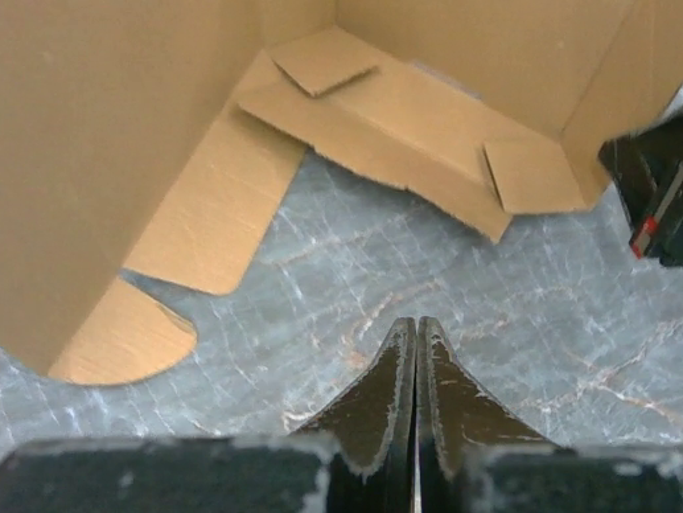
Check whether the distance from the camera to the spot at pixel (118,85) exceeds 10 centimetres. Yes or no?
Yes.
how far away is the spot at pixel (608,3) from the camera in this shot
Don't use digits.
Twenty-nine centimetres.
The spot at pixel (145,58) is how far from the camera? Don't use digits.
Twenty-eight centimetres.
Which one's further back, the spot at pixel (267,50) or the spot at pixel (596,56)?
The spot at pixel (267,50).
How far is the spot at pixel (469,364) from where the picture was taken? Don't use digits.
Thirty-one centimetres.
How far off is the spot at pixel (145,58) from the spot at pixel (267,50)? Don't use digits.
Thirteen centimetres.
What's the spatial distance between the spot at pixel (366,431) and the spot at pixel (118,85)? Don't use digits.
Twenty-three centimetres.
